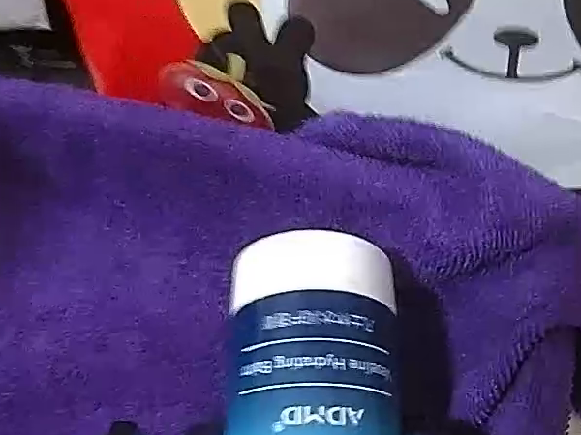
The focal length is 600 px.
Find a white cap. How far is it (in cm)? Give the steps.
Location: (293, 258)
Opposite edges: (233, 271), (392, 269)
Span in the image = √((392 - 233)² + (271 - 269)²) = 159 px
Real span ≈ 3.3 cm
Depth = focal length · real span / span in the image = 600 · 3.3 / 159 = 12.5 cm
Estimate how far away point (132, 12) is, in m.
0.131
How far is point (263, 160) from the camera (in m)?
0.131
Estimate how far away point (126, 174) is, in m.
0.144
